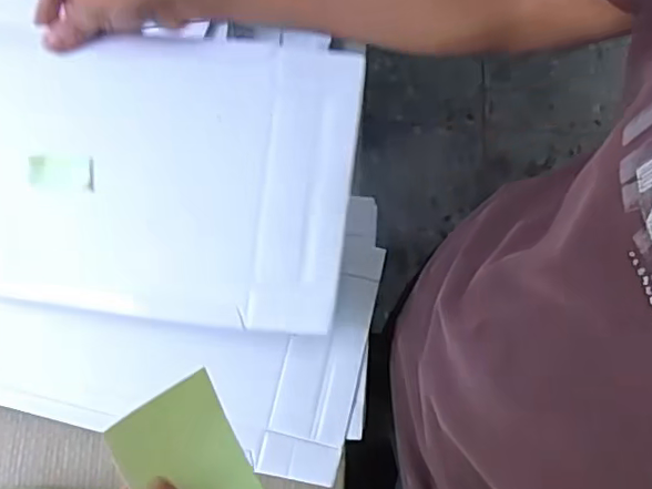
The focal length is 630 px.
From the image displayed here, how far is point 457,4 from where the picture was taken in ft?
1.38

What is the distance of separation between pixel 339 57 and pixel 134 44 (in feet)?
0.49

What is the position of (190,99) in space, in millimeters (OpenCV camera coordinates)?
(-100, -107, 462)

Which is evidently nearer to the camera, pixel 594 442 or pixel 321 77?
pixel 594 442

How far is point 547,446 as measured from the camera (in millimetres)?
282

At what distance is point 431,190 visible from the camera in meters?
1.42

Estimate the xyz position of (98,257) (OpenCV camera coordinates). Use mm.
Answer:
(-170, 10, 457)

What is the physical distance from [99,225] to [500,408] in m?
0.31

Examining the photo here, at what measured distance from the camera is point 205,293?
0.46 m

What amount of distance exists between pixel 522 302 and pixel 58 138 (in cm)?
34.8

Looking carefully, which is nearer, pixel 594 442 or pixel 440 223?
pixel 594 442

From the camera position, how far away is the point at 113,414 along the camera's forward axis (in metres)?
0.48

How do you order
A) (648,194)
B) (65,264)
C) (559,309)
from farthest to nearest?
(65,264)
(559,309)
(648,194)

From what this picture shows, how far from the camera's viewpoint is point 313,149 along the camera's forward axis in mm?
473

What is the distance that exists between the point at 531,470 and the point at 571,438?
0.109ft

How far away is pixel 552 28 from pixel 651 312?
241 millimetres

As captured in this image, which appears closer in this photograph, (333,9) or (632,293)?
(632,293)

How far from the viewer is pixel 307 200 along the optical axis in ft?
1.56

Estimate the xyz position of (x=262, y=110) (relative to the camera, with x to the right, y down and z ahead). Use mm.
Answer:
(-47, -98, 465)

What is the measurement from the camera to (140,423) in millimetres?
241

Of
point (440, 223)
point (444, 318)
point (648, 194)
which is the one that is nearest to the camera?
point (648, 194)

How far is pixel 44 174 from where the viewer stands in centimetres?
46.0

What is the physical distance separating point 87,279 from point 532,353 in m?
0.31
